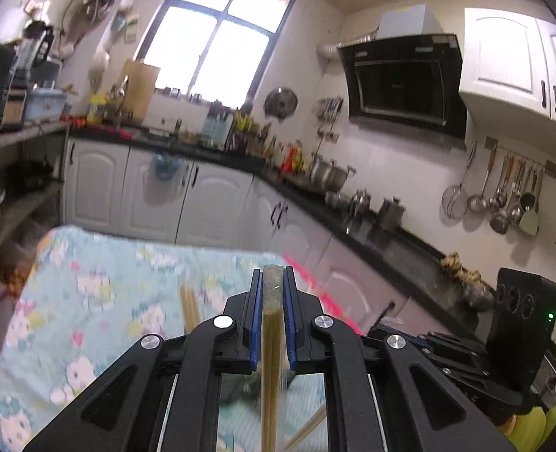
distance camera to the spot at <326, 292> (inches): 34
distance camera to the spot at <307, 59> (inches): 71
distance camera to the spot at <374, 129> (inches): 56
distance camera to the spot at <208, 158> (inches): 53
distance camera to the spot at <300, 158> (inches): 70
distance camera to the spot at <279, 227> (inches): 48
